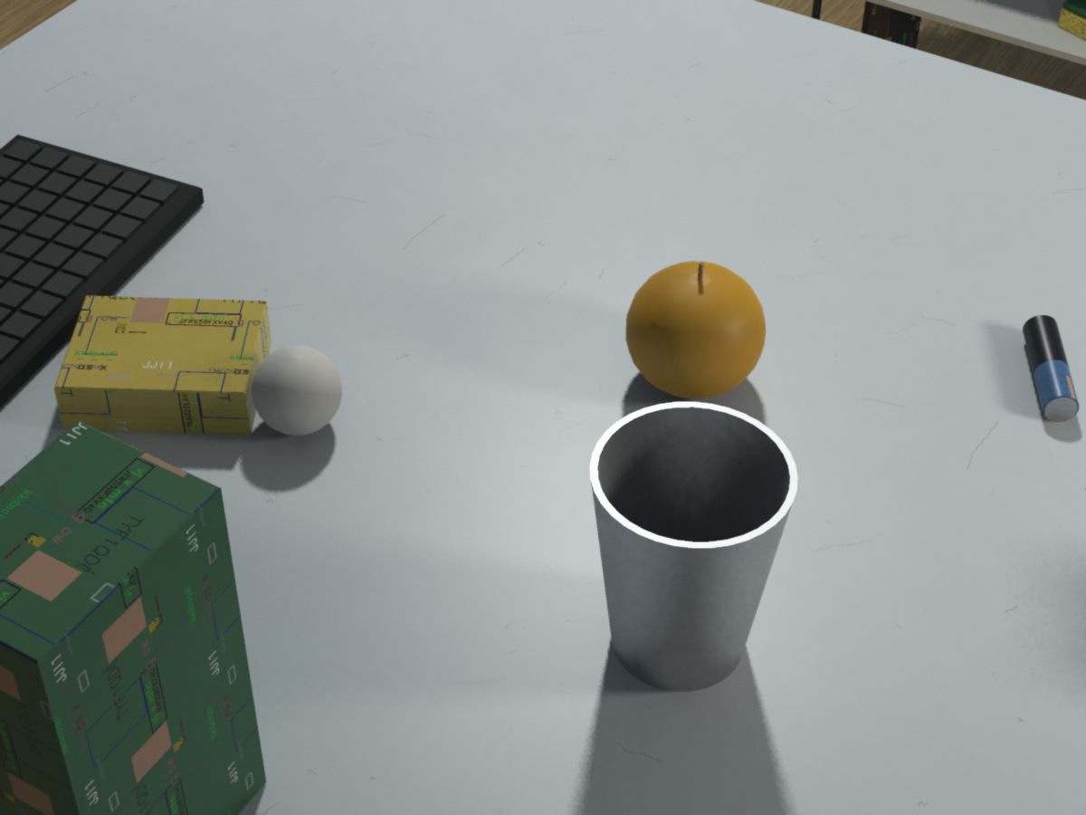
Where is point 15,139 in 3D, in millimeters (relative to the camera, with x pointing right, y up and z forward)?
(-316, 161, 1087)

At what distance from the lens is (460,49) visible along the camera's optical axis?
119.3 centimetres

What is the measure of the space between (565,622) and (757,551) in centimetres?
12.8

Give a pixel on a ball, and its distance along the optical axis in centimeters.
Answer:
(297,390), 89.0 centimeters

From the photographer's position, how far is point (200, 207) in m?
1.062

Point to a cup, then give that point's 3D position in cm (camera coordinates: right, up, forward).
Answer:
(692, 497), at (6.7, -4.0, 81.0)

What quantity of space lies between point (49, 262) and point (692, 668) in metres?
0.439

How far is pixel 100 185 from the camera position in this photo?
1052mm

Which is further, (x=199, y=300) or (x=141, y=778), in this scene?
(x=199, y=300)

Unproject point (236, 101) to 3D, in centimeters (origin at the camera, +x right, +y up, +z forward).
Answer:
(-19.3, 19.3, 114.5)

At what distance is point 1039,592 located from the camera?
84.8 cm

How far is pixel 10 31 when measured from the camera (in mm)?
2443

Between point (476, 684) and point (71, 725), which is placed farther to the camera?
point (476, 684)

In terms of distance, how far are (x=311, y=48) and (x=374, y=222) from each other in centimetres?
19.6

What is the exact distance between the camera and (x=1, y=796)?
671mm

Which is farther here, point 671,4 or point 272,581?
point 671,4

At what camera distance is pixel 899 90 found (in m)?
1.163

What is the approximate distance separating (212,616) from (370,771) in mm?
133

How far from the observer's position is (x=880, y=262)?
3.384 ft
